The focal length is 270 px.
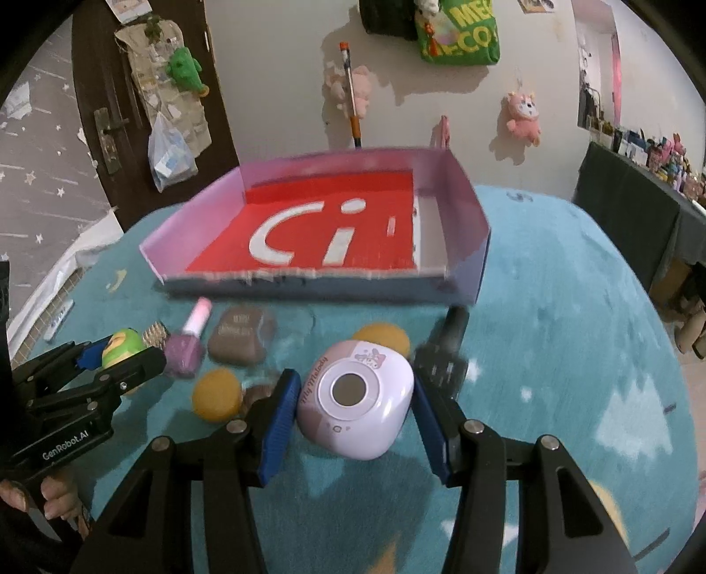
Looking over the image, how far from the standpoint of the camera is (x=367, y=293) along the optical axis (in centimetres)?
20.0

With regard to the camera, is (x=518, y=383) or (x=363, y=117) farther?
(x=363, y=117)

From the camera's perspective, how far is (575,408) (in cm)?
12.1

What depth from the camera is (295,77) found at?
2.905ft

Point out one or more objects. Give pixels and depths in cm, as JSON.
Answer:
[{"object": "black bottle", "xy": [441, 353], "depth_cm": 14.9}, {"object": "purple nail polish", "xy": [185, 353], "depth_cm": 17.5}, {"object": "pink-and-white rounded case", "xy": [358, 406], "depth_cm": 9.7}, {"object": "studded silver cylinder", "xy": [155, 336], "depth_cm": 18.8}]

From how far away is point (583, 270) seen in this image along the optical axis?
0.20 m

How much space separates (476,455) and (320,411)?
0.06m

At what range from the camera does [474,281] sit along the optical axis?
17.7 cm

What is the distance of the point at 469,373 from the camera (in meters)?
0.16

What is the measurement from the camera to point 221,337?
0.597ft

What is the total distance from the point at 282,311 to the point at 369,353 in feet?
0.41

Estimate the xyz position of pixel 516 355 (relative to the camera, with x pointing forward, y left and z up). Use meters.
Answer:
(0.159, -0.111, -0.033)

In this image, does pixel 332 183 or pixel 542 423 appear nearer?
pixel 542 423

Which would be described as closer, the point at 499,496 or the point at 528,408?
the point at 499,496

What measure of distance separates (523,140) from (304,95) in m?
1.01

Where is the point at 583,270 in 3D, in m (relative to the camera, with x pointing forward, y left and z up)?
(0.205, -0.239, 0.037)

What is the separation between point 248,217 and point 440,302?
298 mm

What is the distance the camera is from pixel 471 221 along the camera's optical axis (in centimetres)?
19.8
